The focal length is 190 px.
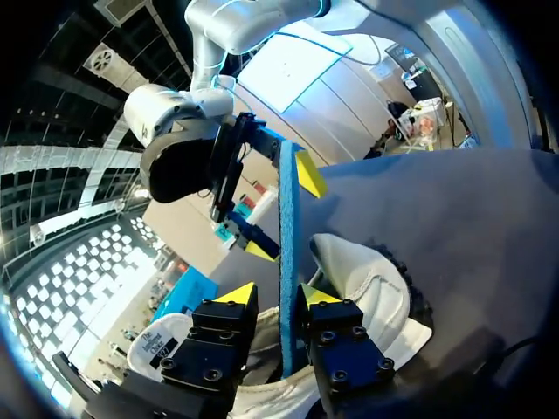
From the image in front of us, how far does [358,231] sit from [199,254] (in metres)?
2.56

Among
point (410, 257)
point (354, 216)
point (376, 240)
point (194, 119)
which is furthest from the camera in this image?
point (354, 216)

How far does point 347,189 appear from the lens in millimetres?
411

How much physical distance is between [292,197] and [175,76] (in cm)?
557.6

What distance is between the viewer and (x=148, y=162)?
12.8cm

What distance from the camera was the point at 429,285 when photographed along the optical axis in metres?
0.12

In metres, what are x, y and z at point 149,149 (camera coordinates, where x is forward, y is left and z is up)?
(0.131, 0.117, 0.058)

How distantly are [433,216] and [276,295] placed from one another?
29.3 cm

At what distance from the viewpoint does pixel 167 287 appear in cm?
376.7

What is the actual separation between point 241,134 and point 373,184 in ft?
0.93

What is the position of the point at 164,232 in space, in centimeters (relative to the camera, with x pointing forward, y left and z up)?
(231.1, 164.7, -27.4)

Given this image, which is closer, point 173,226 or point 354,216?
point 354,216

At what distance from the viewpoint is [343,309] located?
0.08m

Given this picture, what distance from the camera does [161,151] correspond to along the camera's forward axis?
128mm

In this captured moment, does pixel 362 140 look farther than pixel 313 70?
Yes

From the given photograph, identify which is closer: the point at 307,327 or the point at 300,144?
the point at 307,327

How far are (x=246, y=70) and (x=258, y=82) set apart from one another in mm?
190

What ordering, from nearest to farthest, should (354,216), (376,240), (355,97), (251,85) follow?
(376,240) → (354,216) → (251,85) → (355,97)

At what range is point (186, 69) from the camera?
3347 millimetres

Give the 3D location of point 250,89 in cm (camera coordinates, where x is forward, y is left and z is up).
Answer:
(163.0, 29.8, 132.4)

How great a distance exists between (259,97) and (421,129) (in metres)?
1.77

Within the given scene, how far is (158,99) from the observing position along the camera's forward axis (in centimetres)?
18.5

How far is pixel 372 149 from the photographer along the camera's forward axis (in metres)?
2.15
